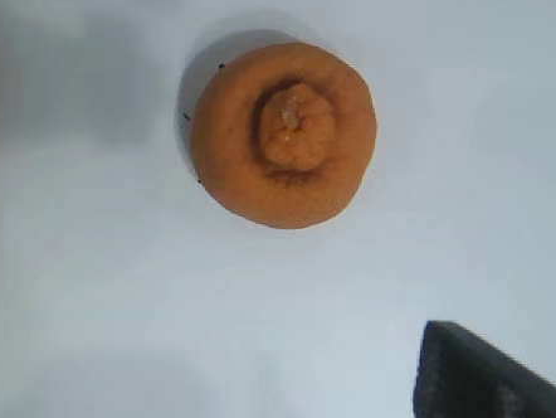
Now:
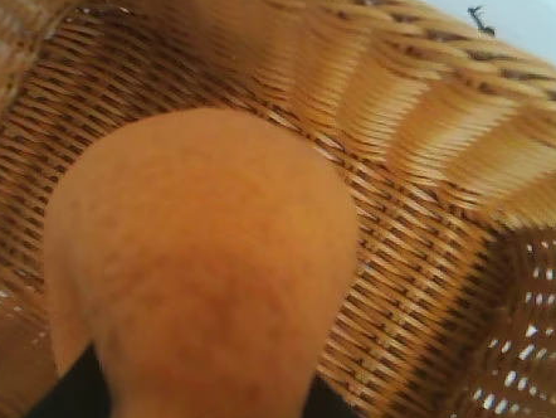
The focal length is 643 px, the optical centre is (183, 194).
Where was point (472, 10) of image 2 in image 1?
out of view
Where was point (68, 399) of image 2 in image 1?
on the gripper
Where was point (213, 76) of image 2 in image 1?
out of view
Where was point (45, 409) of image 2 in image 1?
on the gripper
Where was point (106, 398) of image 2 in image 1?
on the gripper
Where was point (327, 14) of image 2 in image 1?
out of view
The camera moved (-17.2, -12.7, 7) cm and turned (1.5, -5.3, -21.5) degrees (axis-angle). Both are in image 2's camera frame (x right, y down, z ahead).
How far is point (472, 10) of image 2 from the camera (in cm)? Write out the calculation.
Match in image 1: out of view, so can't triangulate
Estimated depth: about 26.7 cm
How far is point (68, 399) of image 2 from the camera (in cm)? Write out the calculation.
Match in image 1: it moves with the camera, so can't triangulate
Estimated depth: about 8.6 cm
